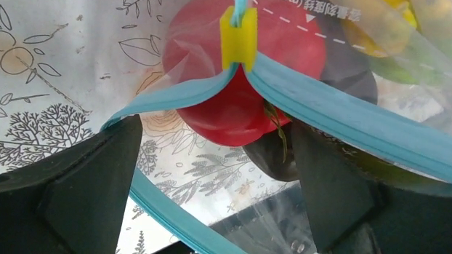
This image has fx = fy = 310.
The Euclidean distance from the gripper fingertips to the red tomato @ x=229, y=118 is 0.9 centimeters.
